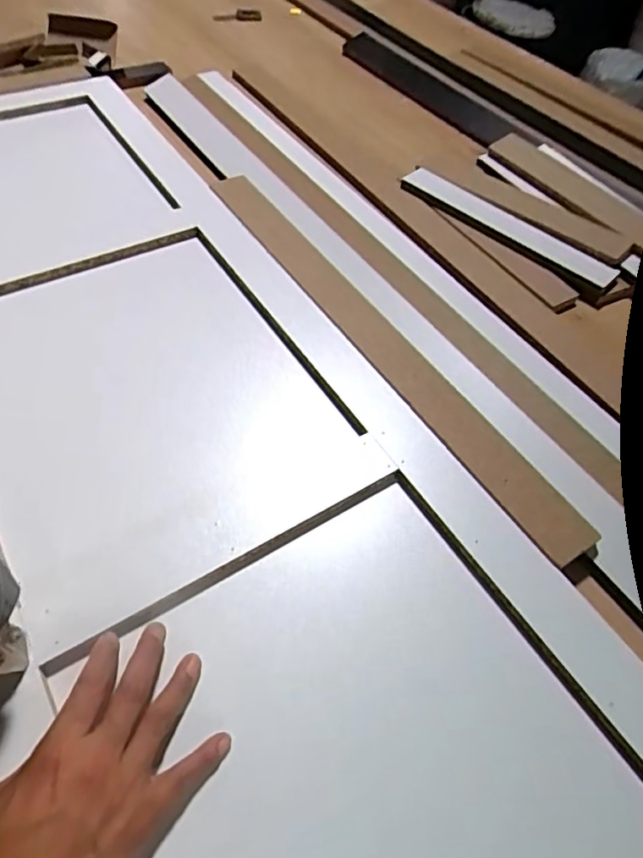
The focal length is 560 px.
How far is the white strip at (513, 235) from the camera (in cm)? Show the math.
Opposite edges: (405, 175), (613, 285)
Real span ≈ 30.2 cm
Span in the image = sqrt((613 - 405)^2 + (285 - 175)^2) = 235 px
Depth = focal length * real span / span in the image = 560 * 30.2 / 235 = 72.0 cm
